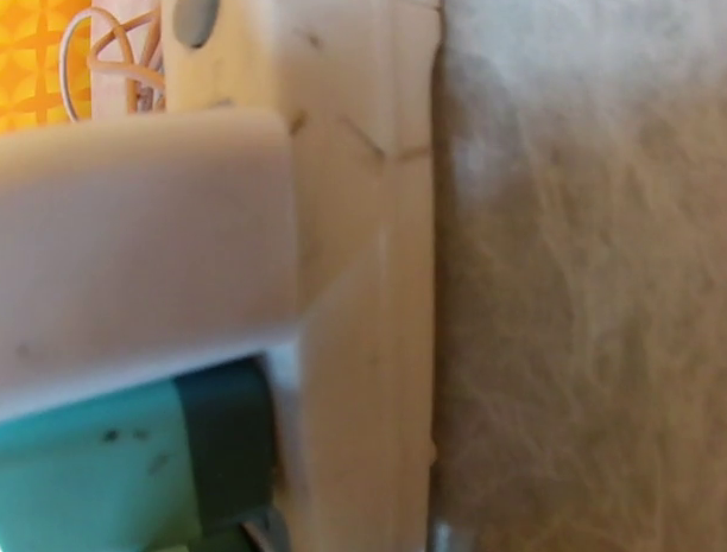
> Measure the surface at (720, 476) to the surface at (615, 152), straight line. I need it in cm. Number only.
4.0
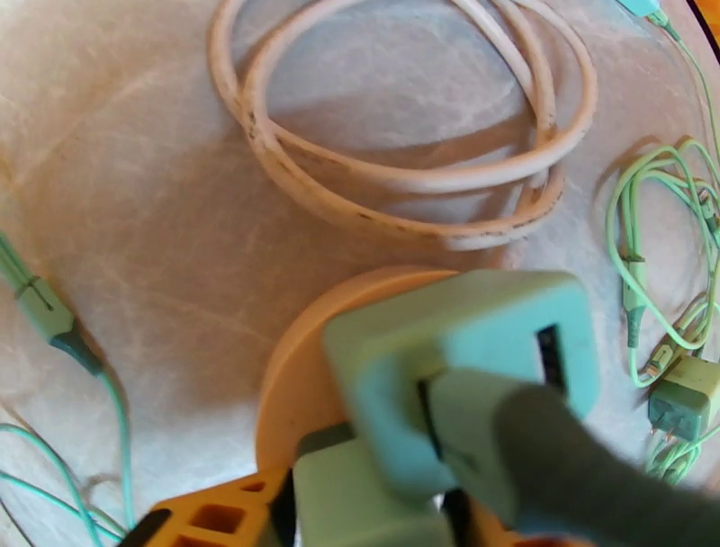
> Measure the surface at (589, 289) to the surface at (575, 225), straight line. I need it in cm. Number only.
2.8
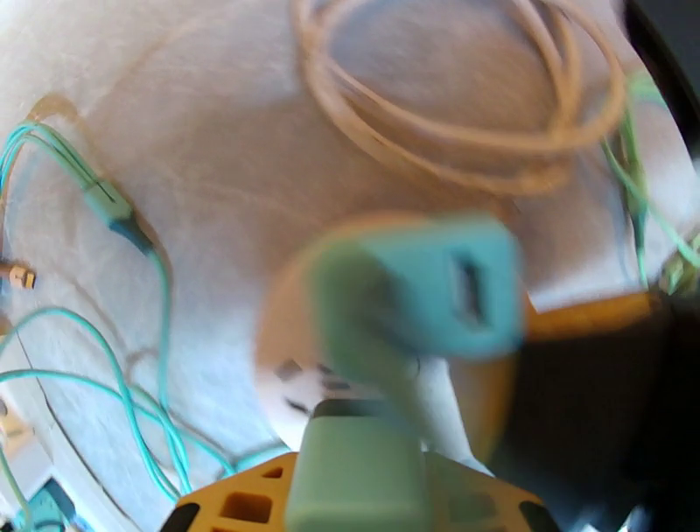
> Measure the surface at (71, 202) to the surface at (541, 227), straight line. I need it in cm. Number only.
21.1
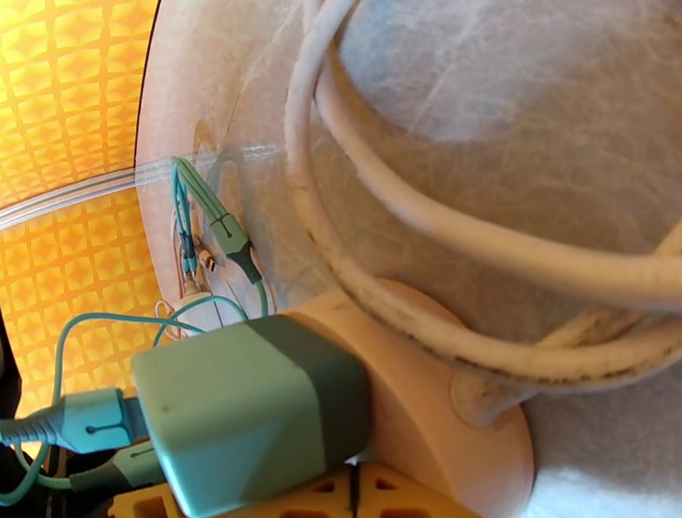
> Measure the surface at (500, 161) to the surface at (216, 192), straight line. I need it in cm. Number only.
19.2
